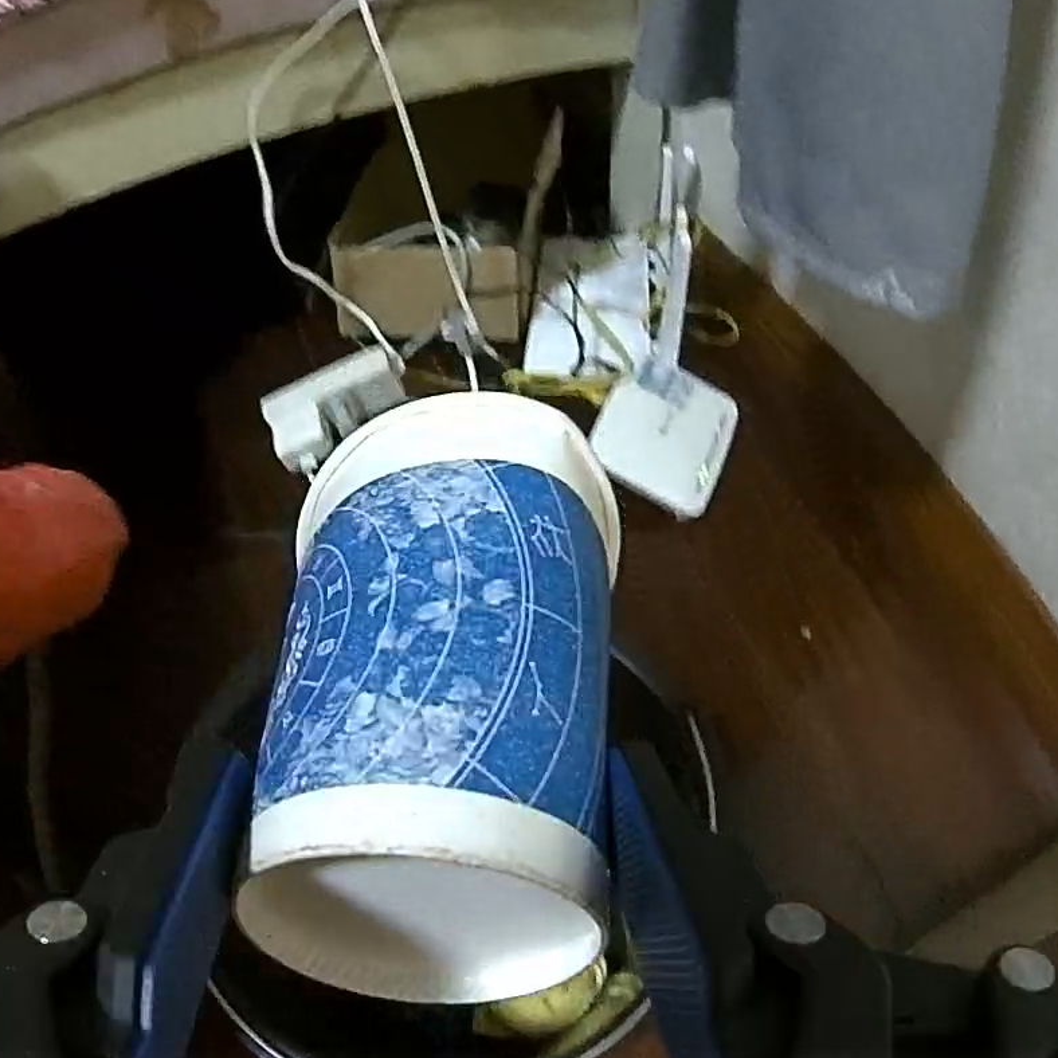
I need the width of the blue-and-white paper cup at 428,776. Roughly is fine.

5 centimeters.

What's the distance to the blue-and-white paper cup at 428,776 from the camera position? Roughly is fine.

9 centimeters.

